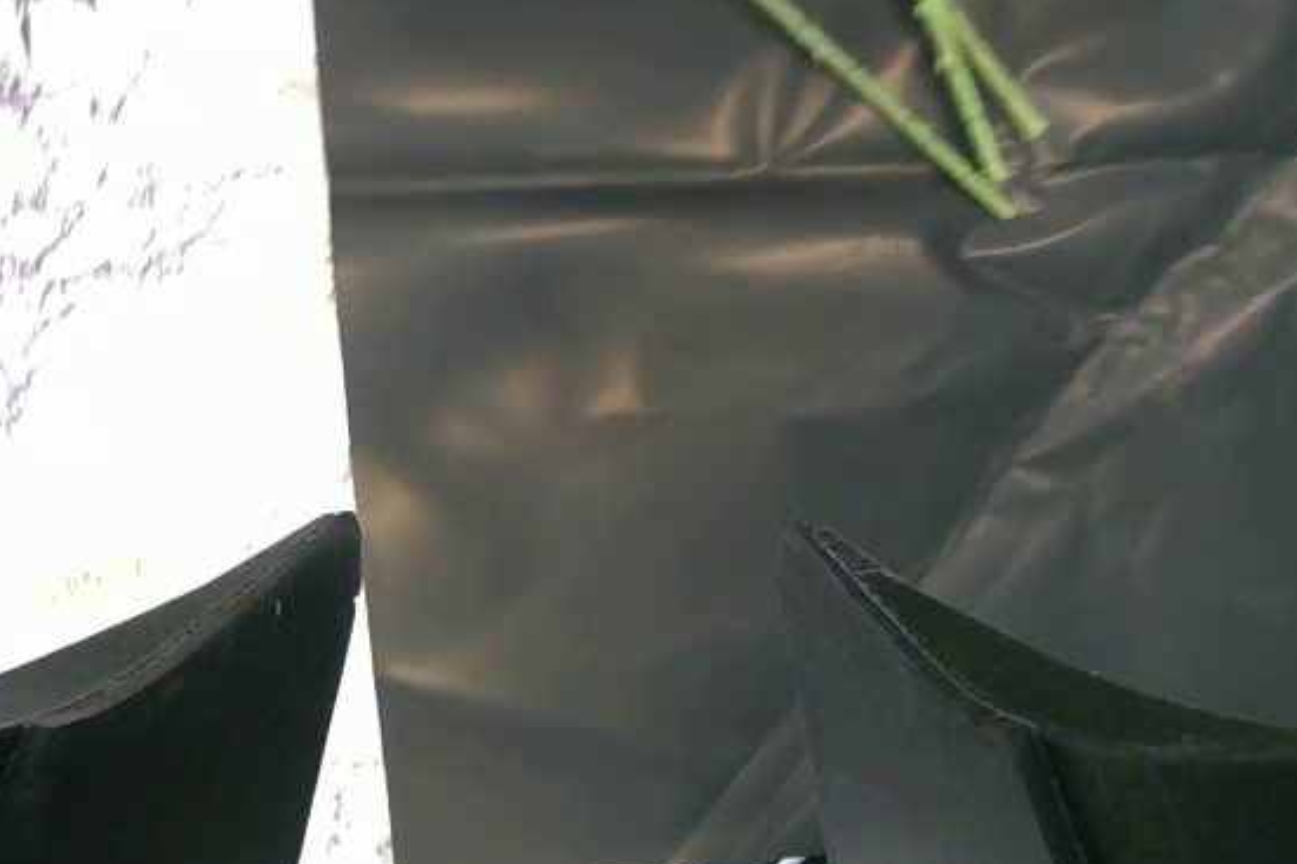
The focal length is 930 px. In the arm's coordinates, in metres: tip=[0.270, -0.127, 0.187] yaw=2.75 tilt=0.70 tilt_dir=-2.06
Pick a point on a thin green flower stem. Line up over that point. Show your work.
Thin green flower stem: at (794, 24)
Where the gripper would land: (549, 387)
Offset right in the image ≈ 0.081 m
Offset up in the image ≈ 0.117 m
Image right, in the arm's axes = (cos(yaw), sin(yaw)) = (cos(2.75), sin(2.75)) = (-0.924, 0.382)
Image up, in the arm's axes = (-sin(yaw), cos(yaw)) = (-0.382, -0.924)
Move = offset right · image right + offset up · image up = 0.081 · (-0.924, 0.382) + 0.117 · (-0.382, -0.924) = (-0.120, -0.077) m
Target = tip + move = (0.270, -0.127) + (-0.120, -0.077) = (0.150, -0.204) m
Distance to move = √((-0.120)² + (-0.077)²) = 0.143 m
Lined up to begin with (within 0.02 m)? 0.143 ≥ 0.02, so no
